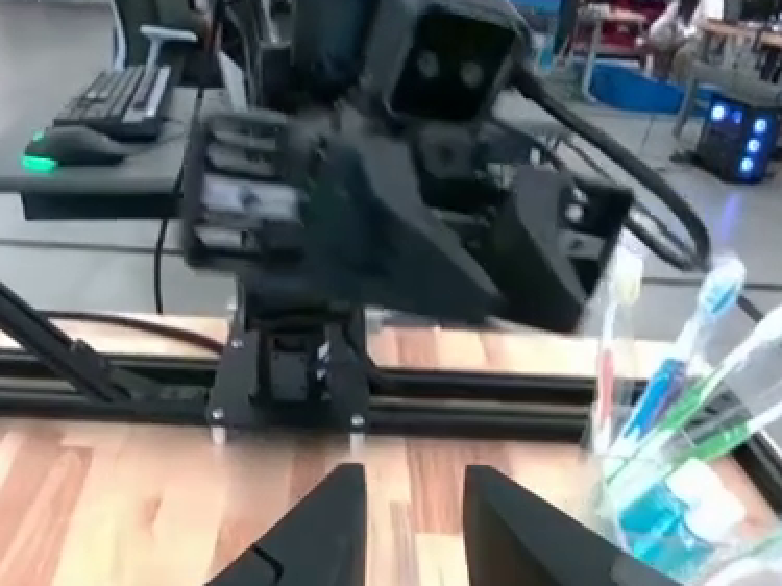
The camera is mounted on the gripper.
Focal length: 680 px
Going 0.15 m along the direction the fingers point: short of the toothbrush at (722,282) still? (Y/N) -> Y
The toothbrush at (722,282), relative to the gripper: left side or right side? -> Right
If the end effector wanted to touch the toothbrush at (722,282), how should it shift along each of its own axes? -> Right: 0.222 m, down: 0.038 m and forward: 0.320 m
